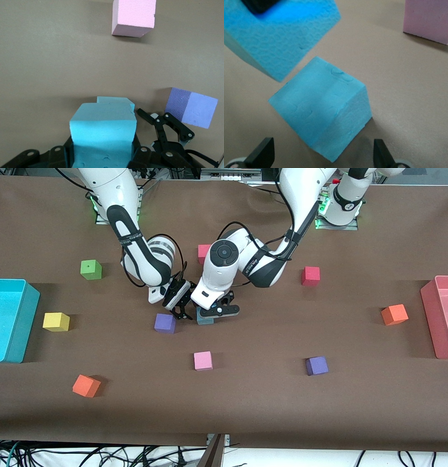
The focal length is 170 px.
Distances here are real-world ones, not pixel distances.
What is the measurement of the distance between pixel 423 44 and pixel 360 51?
0.081m

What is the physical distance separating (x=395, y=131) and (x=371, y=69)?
8.2 centimetres

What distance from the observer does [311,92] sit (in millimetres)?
138

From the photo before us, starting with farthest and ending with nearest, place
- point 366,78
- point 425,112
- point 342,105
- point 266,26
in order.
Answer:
point 366,78 > point 425,112 > point 342,105 > point 266,26

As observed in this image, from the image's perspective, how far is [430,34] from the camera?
0.688ft

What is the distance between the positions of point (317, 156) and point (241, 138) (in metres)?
0.103

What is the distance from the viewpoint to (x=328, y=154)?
145 mm

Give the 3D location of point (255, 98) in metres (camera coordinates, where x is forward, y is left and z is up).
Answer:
(0.238, 0.112, -0.020)

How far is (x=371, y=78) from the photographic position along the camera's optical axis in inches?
8.18

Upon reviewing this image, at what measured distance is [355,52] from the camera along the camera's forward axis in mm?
239

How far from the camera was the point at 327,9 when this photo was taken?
0.120 metres

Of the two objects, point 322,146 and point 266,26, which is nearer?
point 266,26

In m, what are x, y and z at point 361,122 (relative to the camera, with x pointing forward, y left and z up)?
(0.164, -0.025, -0.037)

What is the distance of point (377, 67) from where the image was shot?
0.706ft

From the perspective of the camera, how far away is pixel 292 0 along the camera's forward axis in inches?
4.05

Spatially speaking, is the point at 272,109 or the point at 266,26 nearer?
the point at 266,26

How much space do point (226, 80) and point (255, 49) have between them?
0.220 m

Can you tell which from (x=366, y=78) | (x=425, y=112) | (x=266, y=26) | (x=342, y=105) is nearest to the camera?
(x=266, y=26)

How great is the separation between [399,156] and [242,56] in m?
0.151

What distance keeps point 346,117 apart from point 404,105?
0.076m

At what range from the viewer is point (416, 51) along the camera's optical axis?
8.37 inches

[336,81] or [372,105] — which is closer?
[336,81]

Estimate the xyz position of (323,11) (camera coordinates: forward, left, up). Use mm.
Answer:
(118, 9, 51)
